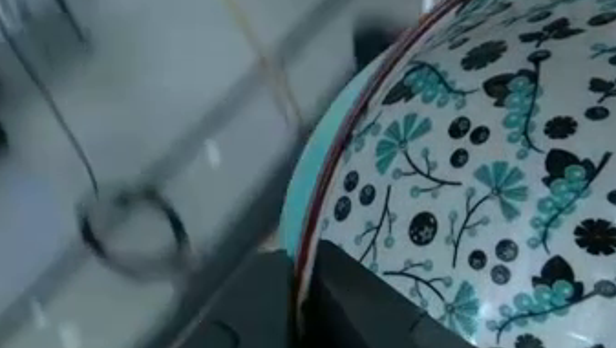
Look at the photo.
Quick one: depth of the surface at (127, 87)? Reply in plain English.
Answer:
The photo places the surface at (127, 87) at a depth of 233 cm.
Measure the straight-line distance from the surface at (136, 162) to the surface at (11, 96). Reply in plain English.
Answer:
The surface at (11, 96) lies at a distance from the surface at (136, 162) of about 100 cm.
Between the surface at (127, 87) and the surface at (298, 337), how far is it? Reply in plain English.
Answer:
Measured in 3D, the distance from the surface at (298, 337) to the surface at (127, 87) is 238 cm.
Please compute the straight-line distance between the surface at (351, 19) and the surface at (231, 308). Reply in plain English.
Answer:
The Euclidean distance from the surface at (351, 19) to the surface at (231, 308) measures 225 cm.
